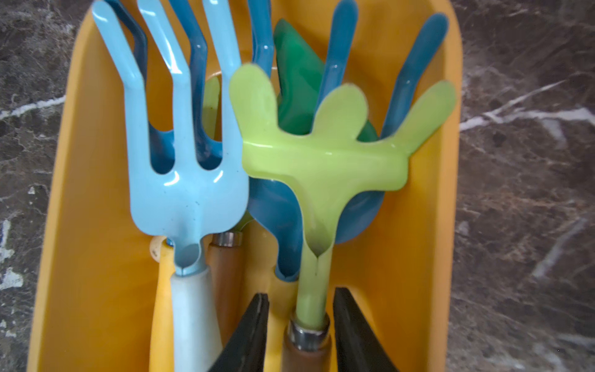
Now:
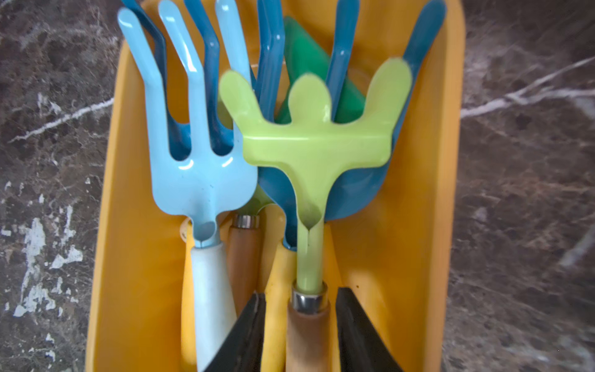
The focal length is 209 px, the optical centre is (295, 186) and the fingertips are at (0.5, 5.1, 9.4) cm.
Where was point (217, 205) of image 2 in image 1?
[203, 226]
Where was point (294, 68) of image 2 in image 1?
[288, 75]
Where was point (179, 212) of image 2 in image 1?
[159, 232]
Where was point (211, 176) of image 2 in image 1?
[197, 192]
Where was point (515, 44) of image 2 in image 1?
[491, 66]
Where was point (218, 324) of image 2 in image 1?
[200, 364]
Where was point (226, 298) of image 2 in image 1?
[210, 332]
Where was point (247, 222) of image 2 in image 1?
[229, 240]
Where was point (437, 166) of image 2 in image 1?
[436, 185]
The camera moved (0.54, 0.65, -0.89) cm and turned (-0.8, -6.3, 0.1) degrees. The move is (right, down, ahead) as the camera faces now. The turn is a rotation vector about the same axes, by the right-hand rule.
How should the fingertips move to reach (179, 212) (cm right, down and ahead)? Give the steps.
In image 1: (159, 232)
Lens distortion: small
With the camera's turn undone = (159, 232) rotated by (0.8, 6.3, -0.1) degrees = (190, 226)
Parallax in y = 226 - 212 = 14 px
Pixels from centre = 226 - 186 = 40 px
Depth = (focal length · move down - pixels from centre · move ahead) / parallax = (209 · 0.65 - 40 · (-0.89)) / 14 = (135.85 - (-35.6)) / 14 = 171.45 / 14 = 12.2 cm
Right of the camera = (x - centre x) · depth / focal length = (179 - 295) · 12.2 / 209 = -6.8 cm
Down from the camera = (y - centre y) · depth / focal length = (212 - 186) · 12.2 / 209 = 1.5 cm
Offset = (right, down, depth) - fingertips = (-6.8, 1.5, 12.2) - (0.5, 5.1, 9.4) = (-7.3, -3.6, 2.8) cm
Between the fingers? no
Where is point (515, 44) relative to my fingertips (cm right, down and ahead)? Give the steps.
In image 1: (491, 66)
Lens distortion: small
With the camera's turn undone = (491, 66) rotated by (0.8, 6.3, -0.1) degrees = (541, 47)
Parallax in x = 541 - 515 = 26 px
Pixels from centre = 541 - 295 = 246 px
Depth = (focal length · move right - pixels from centre · move ahead) / parallax = (209 · 0.54 - 246 · (-0.89)) / 26 = (112.86 - (-218.94)) / 26 = 331.8 / 26 = 12.8 cm
Right of the camera ≈ 13.6 cm
Down from the camera ≈ -8.2 cm
Offset = (right, down, depth) - fingertips = (13.6, -8.2, 12.8) - (0.5, 5.1, 9.4) = (13.1, -13.3, 3.4) cm
Between the fingers? no
